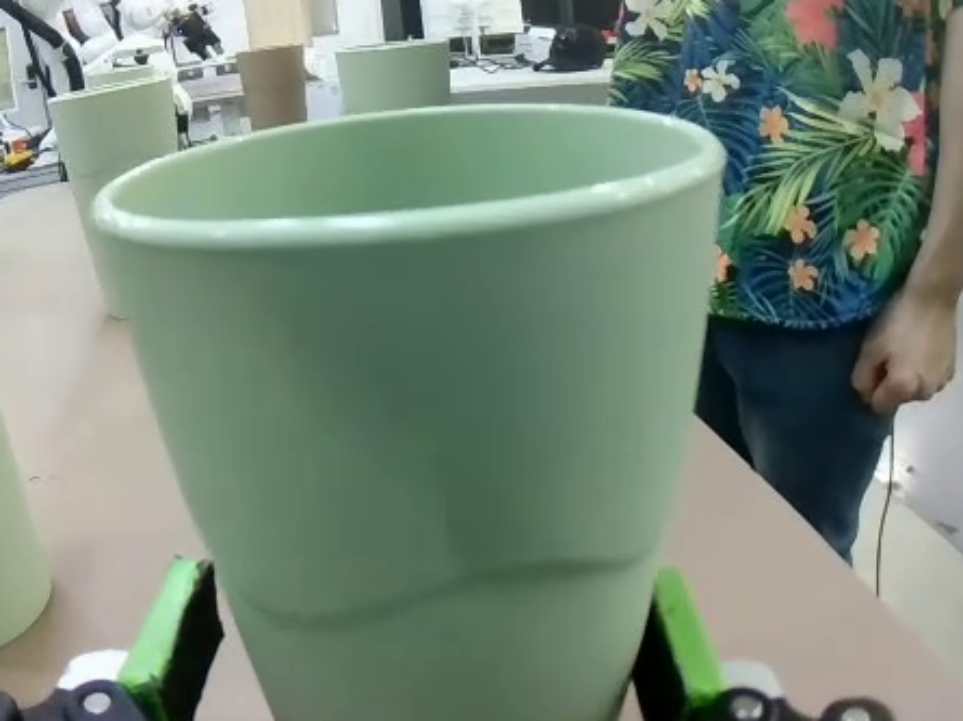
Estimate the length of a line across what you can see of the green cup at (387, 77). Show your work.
Actual size ≈ 8.0 cm
Edge pixels: (340, 82), (448, 71)
Apparent size = √((448 − 340)² + (82 − 71)²) = 109 px
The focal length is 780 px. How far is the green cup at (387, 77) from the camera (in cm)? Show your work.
Distance = focal length × actual size / apparent size = 780 × 8.0 / 109 = 57.2 cm
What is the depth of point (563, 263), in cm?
6.2
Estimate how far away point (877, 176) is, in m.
0.500
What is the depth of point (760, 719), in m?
0.081
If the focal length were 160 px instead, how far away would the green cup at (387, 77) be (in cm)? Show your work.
Distance = focal length × actual size / apparent size = 160 × 8.0 / 109 = 11.7 cm
